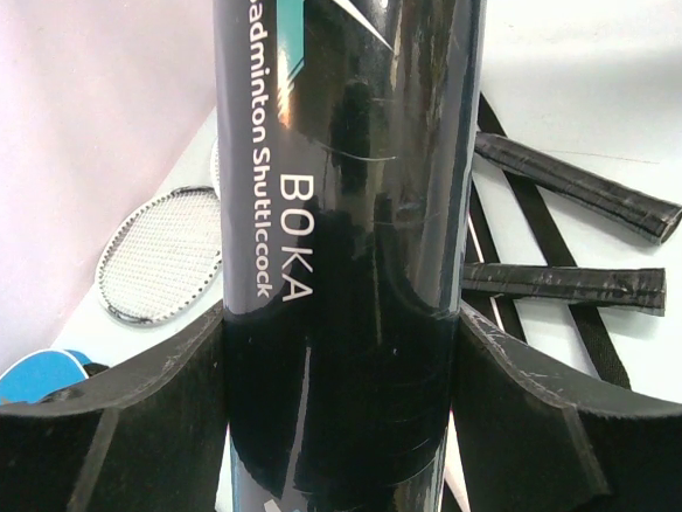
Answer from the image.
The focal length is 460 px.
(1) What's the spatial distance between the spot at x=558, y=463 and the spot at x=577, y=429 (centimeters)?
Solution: Best guess: 0.9 centimeters.
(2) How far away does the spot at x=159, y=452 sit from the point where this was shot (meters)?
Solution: Roughly 0.080 meters from the viewpoint.
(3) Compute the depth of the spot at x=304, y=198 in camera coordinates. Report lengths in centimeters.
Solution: 9.2 centimeters, roughly.
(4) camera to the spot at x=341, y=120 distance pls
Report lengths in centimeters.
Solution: The depth is 8.7 centimeters.
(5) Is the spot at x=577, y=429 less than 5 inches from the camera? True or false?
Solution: True.
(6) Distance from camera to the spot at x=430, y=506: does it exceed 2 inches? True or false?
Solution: True.
